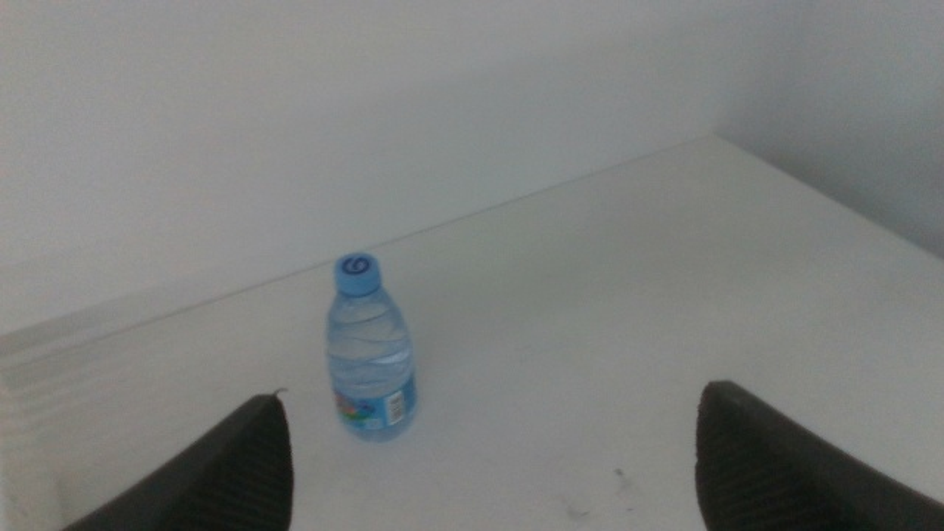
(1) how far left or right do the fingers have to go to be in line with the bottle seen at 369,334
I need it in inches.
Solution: Left: 3.0 inches.
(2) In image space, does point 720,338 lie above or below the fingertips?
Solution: Above.
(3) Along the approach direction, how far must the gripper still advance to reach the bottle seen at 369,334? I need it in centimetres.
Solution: 31.7 centimetres.
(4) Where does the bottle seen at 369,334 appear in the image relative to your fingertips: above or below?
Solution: Above.
